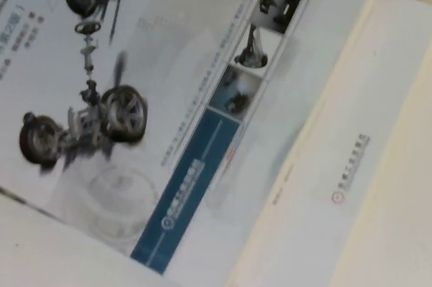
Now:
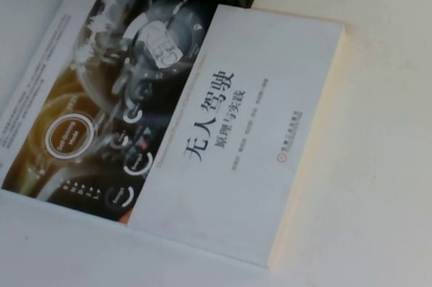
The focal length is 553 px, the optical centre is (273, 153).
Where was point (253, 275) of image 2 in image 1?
out of view
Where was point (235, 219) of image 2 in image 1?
[273, 272]
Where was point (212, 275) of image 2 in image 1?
out of view
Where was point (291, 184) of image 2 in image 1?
[347, 236]
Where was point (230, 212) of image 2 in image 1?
[267, 262]
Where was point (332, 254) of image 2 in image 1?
out of view
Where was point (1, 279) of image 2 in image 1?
out of view
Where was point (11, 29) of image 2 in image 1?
out of view
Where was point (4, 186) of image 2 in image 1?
out of view
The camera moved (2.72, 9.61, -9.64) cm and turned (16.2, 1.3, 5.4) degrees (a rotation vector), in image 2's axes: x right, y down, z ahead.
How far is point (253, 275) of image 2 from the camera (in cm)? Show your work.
Match in image 1: out of view, so can't triangulate
Depth ≈ 34.1 cm
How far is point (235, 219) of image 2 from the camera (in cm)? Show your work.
Match in image 1: (273, 272)
Lens distortion: small
With the camera's turn undone = (273, 272) rotated by (-16.2, -1.3, -5.4) degrees = (280, 451)
Parallax in y = 451 - 219 = 232 px
Pixels from centre = 451 - 153 = 298 px
Depth = (focal length × move down - pixels from centre × move ahead) / parallax = (553 × 9.61 - 298 × (-9.64)) / 232 = (5314.33 - (-2872.72)) / 232 = 8187.05 / 232 = 35.3 cm
